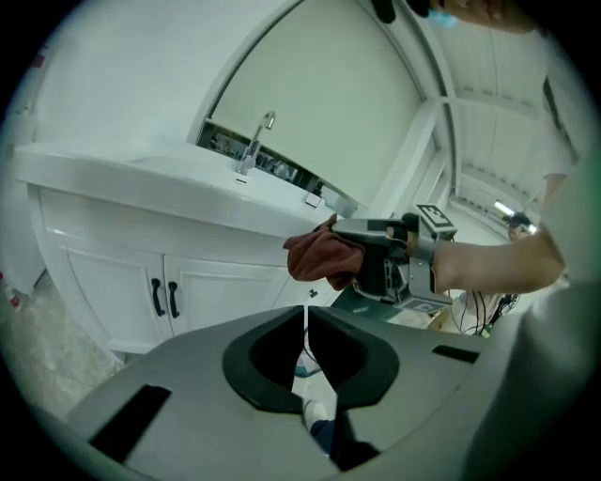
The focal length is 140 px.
Q: Let me know the depth of pixel (392,292). In m, please.
A: Maybe 0.173 meters.
Q: Quick one: the faucet @ (257,143) or the cloth @ (317,257), which is farther out from the camera?
A: The faucet, it's more distant.
Q: Camera distance of pixel (231,120), in m?
A: Looks like 0.544 meters.
